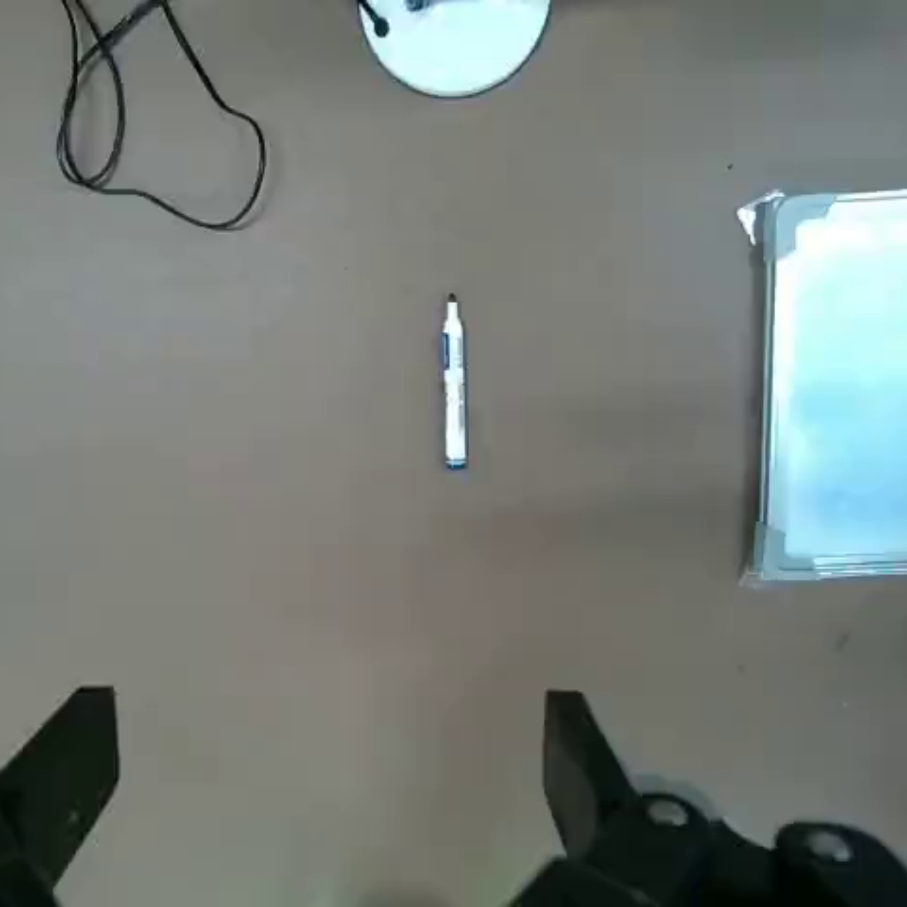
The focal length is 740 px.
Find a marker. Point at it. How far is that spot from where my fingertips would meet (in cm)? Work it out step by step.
Where the fingertips would meet: at (334, 701), depth ≈ 15.6 cm
Marker: at (452, 329), depth ≈ 57.0 cm
Forward = object depth − fingertip depth = 57.0 − 15.6 = 41.4 cm
Right of the fingertips ≈ 6.9 cm
Down from the fingertips ≈ -15.5 cm
Distance = √(forward² + right² + down²) = √(41.4² + 6.9² + (-15.5)²) = 44.7 cm
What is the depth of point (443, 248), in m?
0.567
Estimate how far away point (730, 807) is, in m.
0.625
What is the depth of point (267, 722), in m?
0.635
